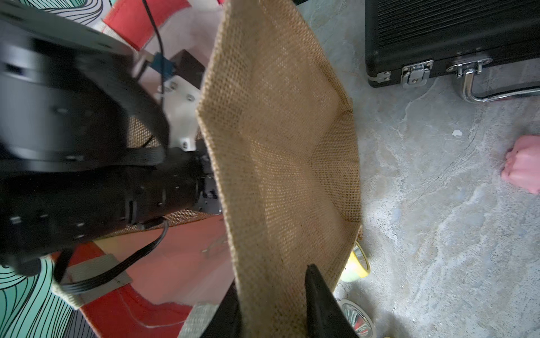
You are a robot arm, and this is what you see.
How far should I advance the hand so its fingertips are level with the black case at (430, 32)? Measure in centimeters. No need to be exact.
17 cm.
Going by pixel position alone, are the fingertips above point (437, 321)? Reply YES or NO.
YES.
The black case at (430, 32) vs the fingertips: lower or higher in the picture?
Higher.
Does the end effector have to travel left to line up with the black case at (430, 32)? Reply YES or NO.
NO.
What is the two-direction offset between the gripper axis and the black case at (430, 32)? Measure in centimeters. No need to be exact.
Right by 16 cm; up by 12 cm.
